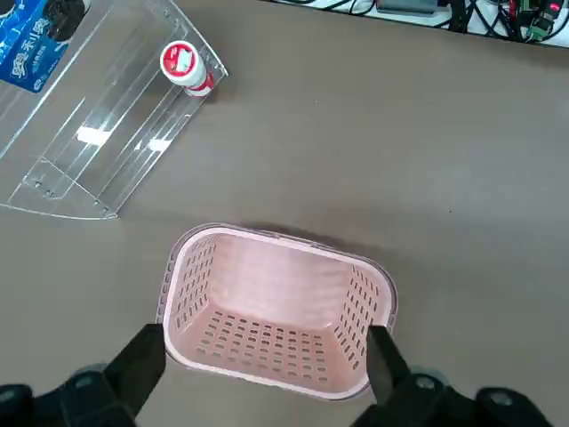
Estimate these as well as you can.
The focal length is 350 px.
(1) How far is the blue biscuit pack near (38, 28) in front of your fingers, counting only the gripper's forward direction? Report lengths in centimetres.
Solution: 20.7
(2) How far apart sideways are the gripper tips and the blue biscuit pack near (38, 28), and in what direction? Report lengths in centimetres.
Solution: left 24.0
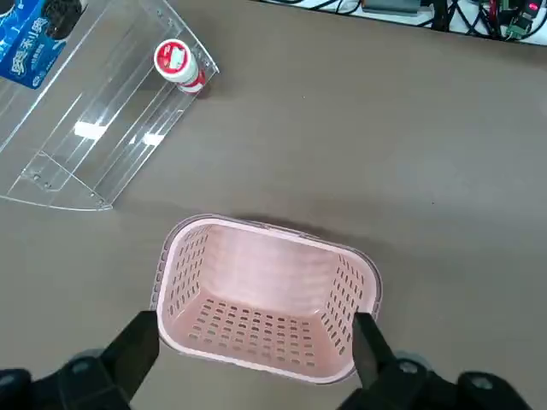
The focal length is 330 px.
(3) How far is the blue biscuit pack near (37, 27) in front of your fingers, counting only the gripper's forward direction? Report lengths in centimetres.
Solution: 20.7
(4) How far apart sideways are the gripper tips and the blue biscuit pack near (37, 27), and in what direction? Report lengths in centimetres.
Solution: left 24.0
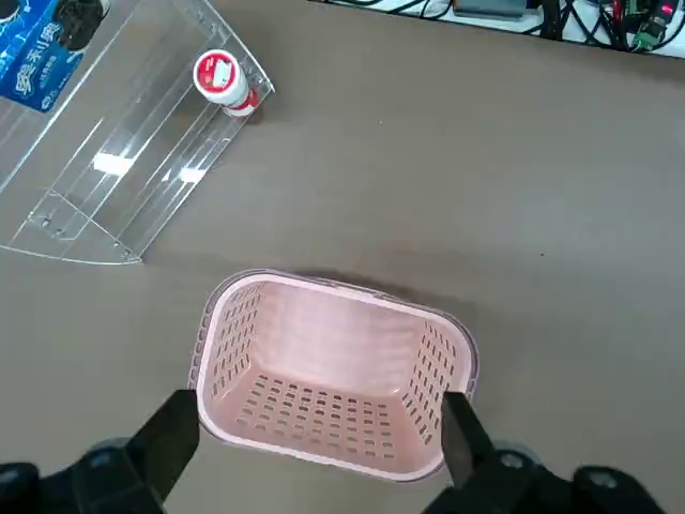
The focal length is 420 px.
(5) How far is the blue biscuit pack near (46, 34) in front of your fingers, counting only the gripper's forward direction? Report lengths in centimetres.
Solution: 20.7
(6) How far apart sideways are the gripper tips and the blue biscuit pack near (46, 34), and in what direction? Report lengths in centimetres.
Solution: left 24.0
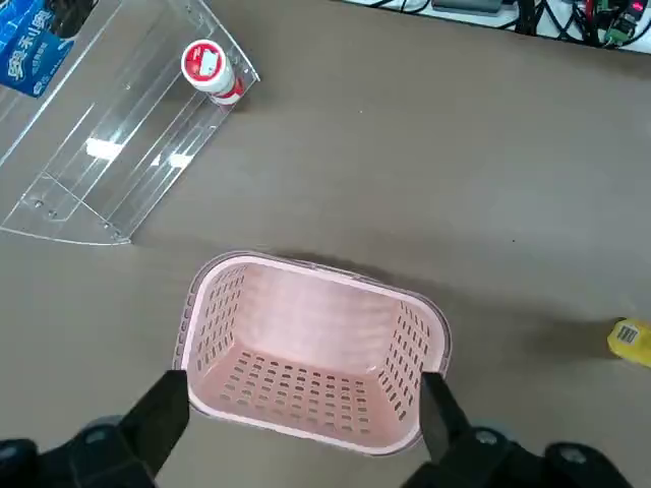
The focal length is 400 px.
(7) How far is the blue biscuit pack near (39, 29) in front of your fingers, counting only the gripper's forward direction? Report lengths in centimetres.
Solution: 20.6
(8) How far apart sideways are the gripper tips and the blue biscuit pack near (39, 29), and in what direction? Report lengths in centimetres.
Solution: left 24.3
